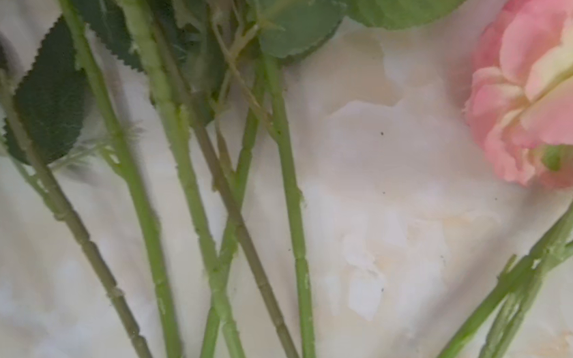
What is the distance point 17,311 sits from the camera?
19.4 cm

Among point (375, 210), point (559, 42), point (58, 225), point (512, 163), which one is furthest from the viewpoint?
point (58, 225)

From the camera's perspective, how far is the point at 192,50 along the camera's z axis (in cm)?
16.6

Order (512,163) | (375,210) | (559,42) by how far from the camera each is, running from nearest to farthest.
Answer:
(559,42) < (512,163) < (375,210)

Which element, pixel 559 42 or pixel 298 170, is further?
pixel 298 170

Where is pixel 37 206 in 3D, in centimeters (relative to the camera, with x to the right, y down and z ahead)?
(-9.5, 1.0, 19.3)

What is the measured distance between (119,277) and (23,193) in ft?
0.160

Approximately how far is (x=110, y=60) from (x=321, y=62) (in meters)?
0.083

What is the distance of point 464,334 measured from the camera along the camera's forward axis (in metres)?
0.153

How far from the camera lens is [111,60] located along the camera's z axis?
0.190 meters

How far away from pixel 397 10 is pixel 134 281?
13.6 centimetres

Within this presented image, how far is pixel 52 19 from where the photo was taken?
19.3 centimetres

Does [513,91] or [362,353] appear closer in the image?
[513,91]

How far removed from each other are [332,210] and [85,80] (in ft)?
0.340

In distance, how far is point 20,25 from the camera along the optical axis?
0.195 metres

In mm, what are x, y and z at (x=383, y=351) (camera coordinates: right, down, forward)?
(37, 61, 172)

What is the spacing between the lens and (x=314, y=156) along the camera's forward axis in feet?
0.577

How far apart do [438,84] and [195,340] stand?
13.1 centimetres

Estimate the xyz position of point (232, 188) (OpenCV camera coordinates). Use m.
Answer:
(-0.019, 0.003, 0.174)

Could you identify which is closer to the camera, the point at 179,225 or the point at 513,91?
the point at 513,91

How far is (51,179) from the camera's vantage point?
175 mm

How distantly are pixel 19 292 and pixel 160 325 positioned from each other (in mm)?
57

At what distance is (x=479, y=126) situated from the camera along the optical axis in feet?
0.461
